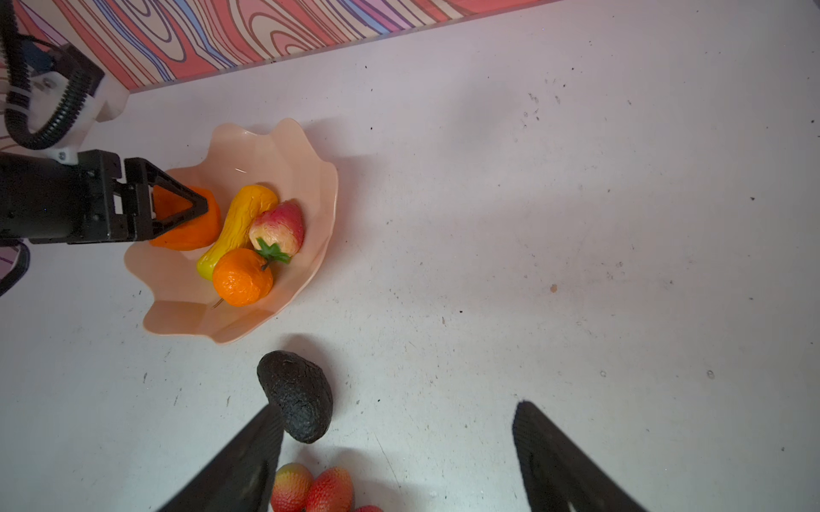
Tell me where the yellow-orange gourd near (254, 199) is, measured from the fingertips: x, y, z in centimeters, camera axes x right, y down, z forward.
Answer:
-16.8, -11.1, 24.7
